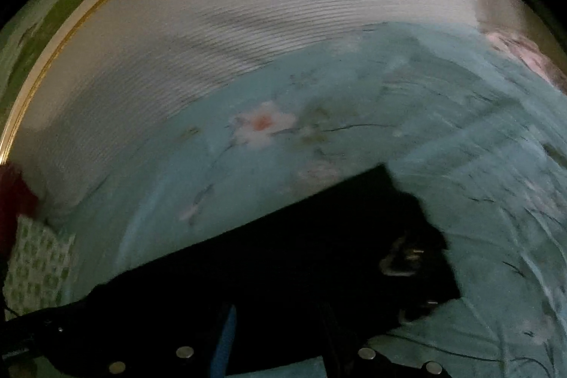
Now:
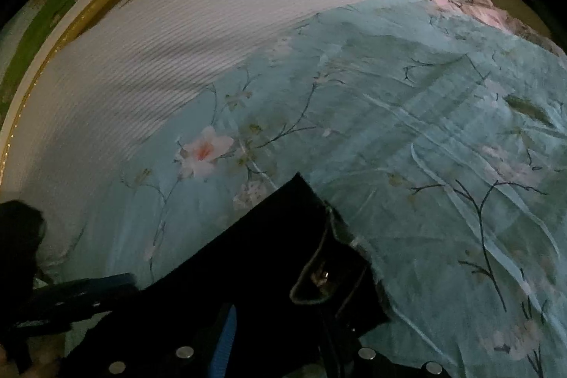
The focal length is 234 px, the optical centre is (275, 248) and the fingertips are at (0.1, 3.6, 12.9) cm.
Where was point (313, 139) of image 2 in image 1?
[385, 136]
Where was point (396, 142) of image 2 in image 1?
[458, 158]
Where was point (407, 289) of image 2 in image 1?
[467, 276]
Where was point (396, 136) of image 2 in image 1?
[458, 153]
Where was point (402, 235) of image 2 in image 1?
[463, 233]
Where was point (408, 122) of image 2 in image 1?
[468, 144]
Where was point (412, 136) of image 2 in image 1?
[471, 156]
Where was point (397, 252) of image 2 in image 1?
[459, 246]
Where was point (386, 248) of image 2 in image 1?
[451, 241]
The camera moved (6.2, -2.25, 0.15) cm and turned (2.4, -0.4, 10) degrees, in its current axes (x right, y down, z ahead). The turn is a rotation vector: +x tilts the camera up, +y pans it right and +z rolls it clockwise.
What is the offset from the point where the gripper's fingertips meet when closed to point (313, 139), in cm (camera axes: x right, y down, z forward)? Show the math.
In image 1: (385, 136)
Lens distortion: too large to triangulate
Depth by eye ≈ 22.0 cm
Right of the camera ≈ 4.0 cm
Down from the camera ≈ -11.2 cm
From the fingertips = (right, down, depth) - fingertips = (4.0, -11.2, 22.0) - (0.1, 3.6, 12.9) = (3.9, -14.8, 9.1) cm
Between the fingers? no
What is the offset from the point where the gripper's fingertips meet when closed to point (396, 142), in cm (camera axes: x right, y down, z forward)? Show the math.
In image 1: (458, 158)
Lens distortion: too large to triangulate
Depth by eye ≈ 17.3 cm
Right of the camera ≈ 10.9 cm
Down from the camera ≈ -9.5 cm
From the fingertips = (right, down, depth) - fingertips = (10.9, -9.5, 17.3) - (0.1, 3.6, 12.9) = (10.8, -13.1, 4.4) cm
Between the fingers? no
